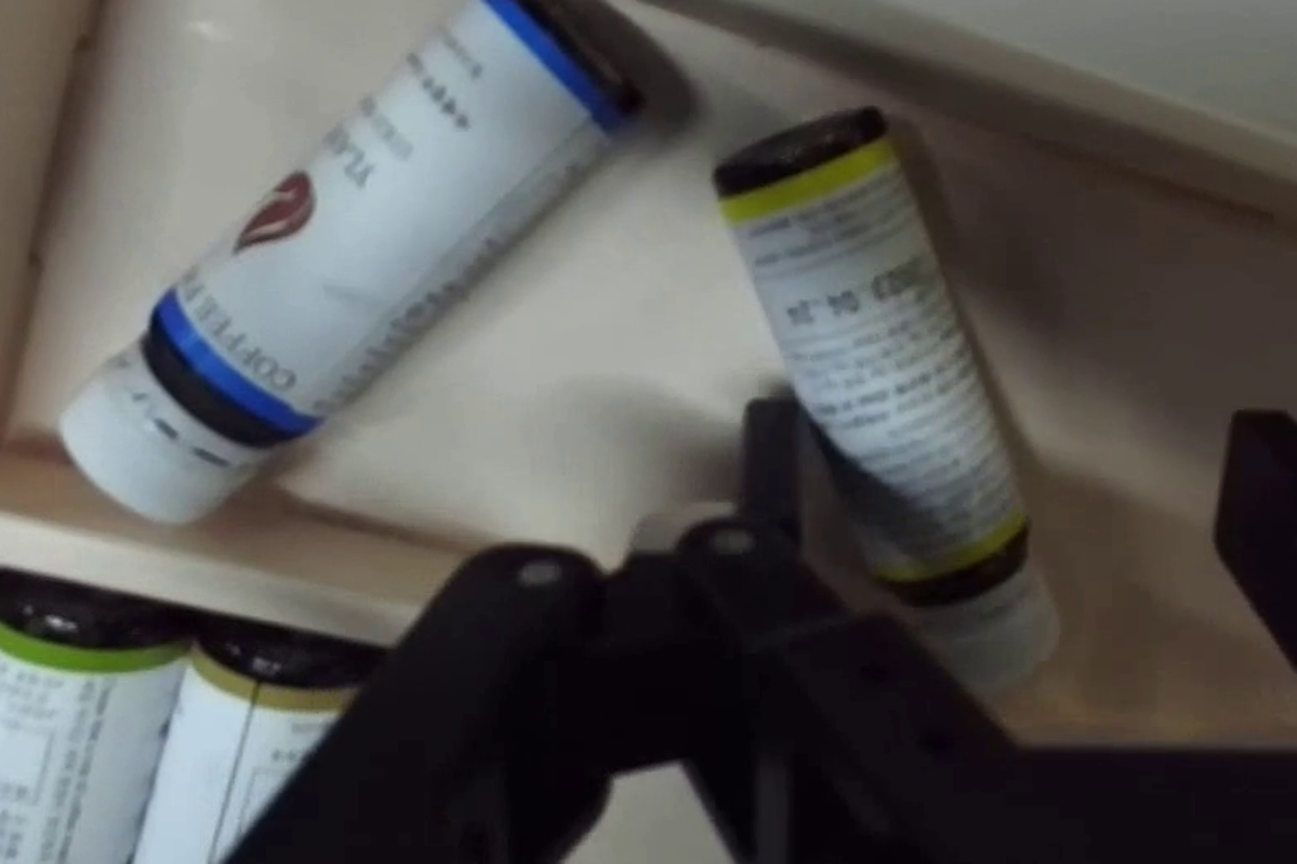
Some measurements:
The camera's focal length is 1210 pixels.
Question: For my lab report, what is the width of the blue-banded bottle at <384, 232>? No need to be exact.
Answer: 1 inch

Question: Whats the length of the blue-banded bottle at <384, 232>
A. 6 inches B. 4 inches C. 2 inches D. 3 inches
Answer: D. 3 inches

Question: Camera distance of the blue-banded bottle at <384, 232>?
A. 5 inches B. 9 inches C. 16 inches
Answer: A. 5 inches

Question: I'd like the distance from the camera to the green-banded bottle at <52, 759>.
A. 8 inches B. 4 inches C. 6 inches
Answer: C. 6 inches

